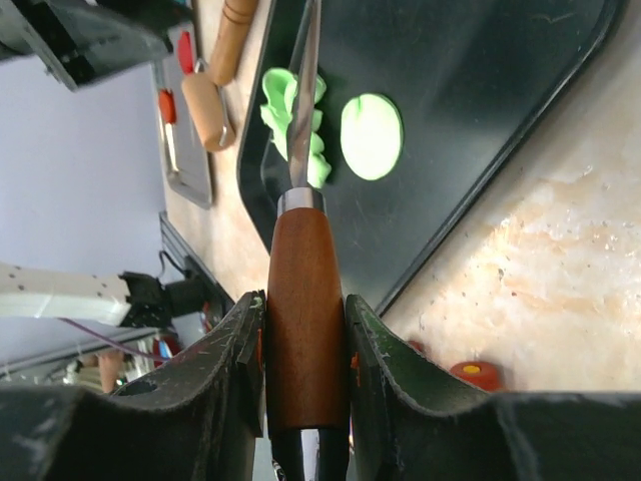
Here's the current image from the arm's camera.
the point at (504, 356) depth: 10 inches
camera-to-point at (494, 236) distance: 9 inches
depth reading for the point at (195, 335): 35 inches
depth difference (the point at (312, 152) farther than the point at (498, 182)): 5 inches
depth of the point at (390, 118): 11 inches
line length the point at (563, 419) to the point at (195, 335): 37 inches
